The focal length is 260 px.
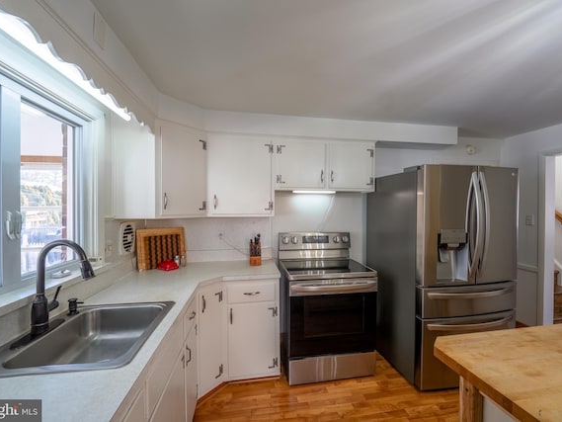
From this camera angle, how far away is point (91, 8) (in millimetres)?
1110

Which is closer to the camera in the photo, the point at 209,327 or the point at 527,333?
the point at 527,333

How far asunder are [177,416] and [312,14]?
6.65 feet

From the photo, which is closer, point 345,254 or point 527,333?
point 527,333

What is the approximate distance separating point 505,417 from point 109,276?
2.15 metres

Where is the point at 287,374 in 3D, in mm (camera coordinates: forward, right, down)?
(2102, 61, 1342)

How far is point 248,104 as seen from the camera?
7.01ft

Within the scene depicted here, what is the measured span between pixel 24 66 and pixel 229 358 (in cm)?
217

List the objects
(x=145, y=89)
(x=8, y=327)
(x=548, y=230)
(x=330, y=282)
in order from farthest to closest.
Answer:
1. (x=548, y=230)
2. (x=330, y=282)
3. (x=145, y=89)
4. (x=8, y=327)

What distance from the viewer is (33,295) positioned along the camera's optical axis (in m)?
1.16

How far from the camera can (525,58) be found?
1.39 metres

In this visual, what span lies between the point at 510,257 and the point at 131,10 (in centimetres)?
300

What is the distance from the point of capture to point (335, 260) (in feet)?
8.82

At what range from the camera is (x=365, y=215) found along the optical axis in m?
2.84

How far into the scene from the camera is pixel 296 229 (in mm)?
2742

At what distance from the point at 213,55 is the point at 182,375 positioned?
70.6 inches

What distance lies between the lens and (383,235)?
2.44 m

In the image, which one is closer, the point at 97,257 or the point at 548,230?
the point at 97,257

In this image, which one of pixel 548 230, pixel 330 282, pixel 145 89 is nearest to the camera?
pixel 145 89

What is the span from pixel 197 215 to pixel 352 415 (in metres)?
1.90

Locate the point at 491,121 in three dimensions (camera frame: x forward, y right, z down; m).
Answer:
(2.41, 2.05, -0.87)

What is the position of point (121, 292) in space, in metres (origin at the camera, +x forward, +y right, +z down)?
(1.63, -0.99, 0.51)

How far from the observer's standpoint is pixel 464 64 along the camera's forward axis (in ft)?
4.80
